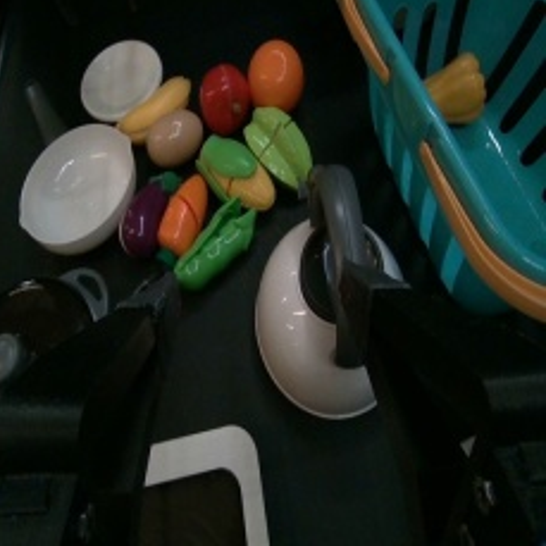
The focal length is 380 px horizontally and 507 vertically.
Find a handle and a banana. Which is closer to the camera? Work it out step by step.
Handle: pixel (349, 10), depth ≈ 27.9 cm
Banana: pixel (172, 96), depth ≈ 38.5 cm
Depths: 27.9 < 38.5
Closer to the camera: handle
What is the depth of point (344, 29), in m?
0.45
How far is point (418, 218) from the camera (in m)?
0.30
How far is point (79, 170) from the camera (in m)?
0.39
